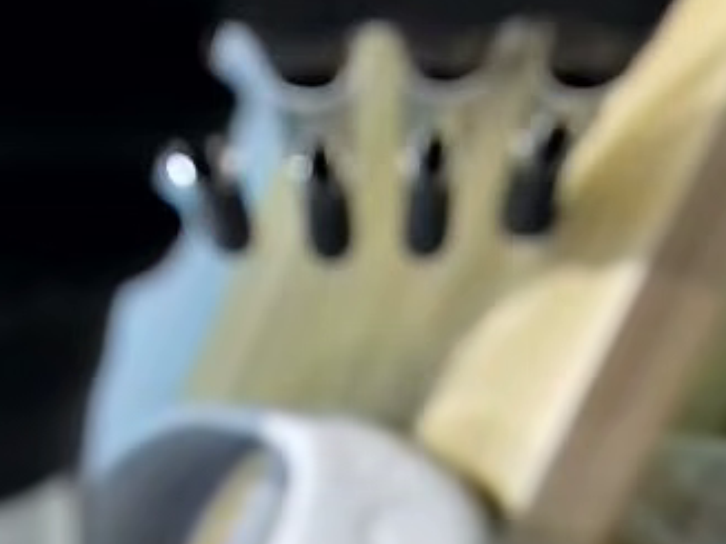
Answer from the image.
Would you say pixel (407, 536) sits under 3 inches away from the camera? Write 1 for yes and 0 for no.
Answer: 0
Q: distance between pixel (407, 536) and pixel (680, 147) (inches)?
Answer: 3.7
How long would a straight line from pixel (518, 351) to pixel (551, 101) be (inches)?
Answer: 2.9
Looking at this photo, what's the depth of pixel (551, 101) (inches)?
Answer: 4.0
